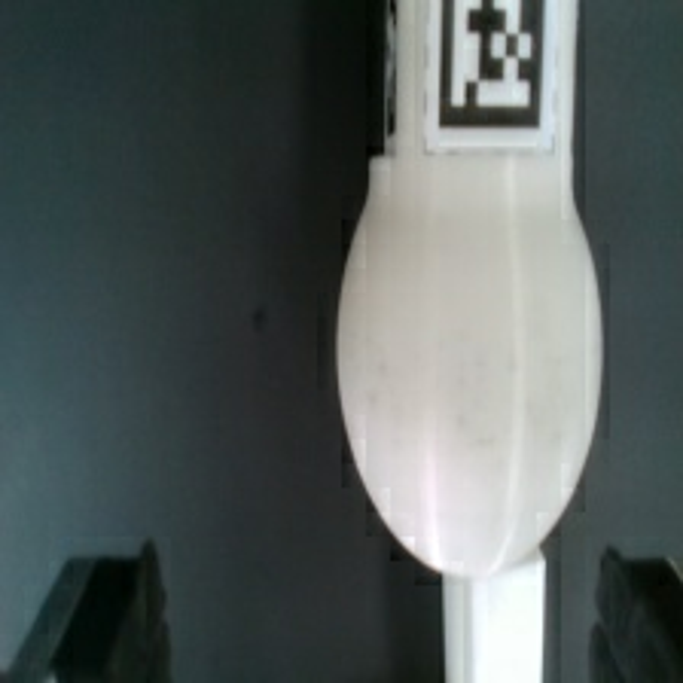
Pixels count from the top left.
| the surface at (495,214) distance from lens | 9.3 centimetres. |
| the surface at (242,446) camera distance | 15.1 centimetres. |
| depth to the surface at (632,321) | 15.6 centimetres. |
| camera depth of the surface at (80,282) | 13.7 centimetres. |
